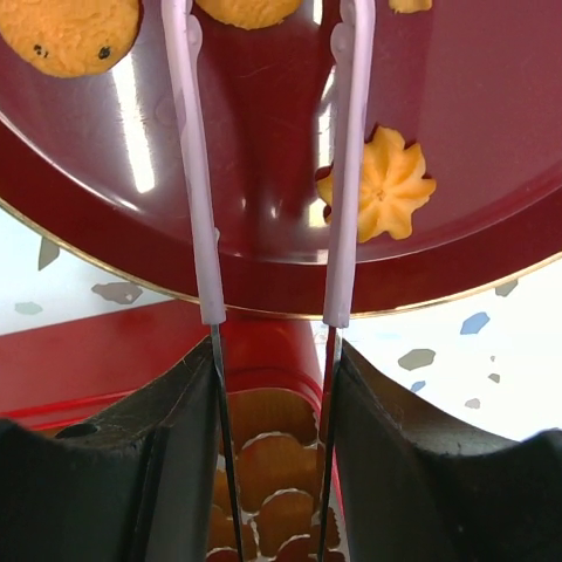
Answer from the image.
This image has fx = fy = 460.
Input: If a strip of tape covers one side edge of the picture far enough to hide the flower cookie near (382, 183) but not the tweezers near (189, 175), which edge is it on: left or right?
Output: Right
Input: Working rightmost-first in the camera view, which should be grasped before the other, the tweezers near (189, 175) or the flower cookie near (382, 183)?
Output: The flower cookie
